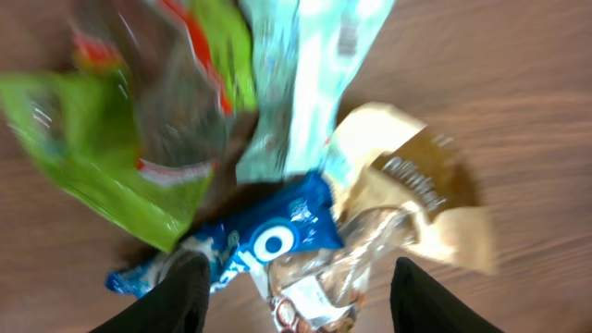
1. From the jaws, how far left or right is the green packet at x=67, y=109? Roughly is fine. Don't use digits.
thirteen centimetres to the left
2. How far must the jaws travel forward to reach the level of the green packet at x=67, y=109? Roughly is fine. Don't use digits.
nine centimetres
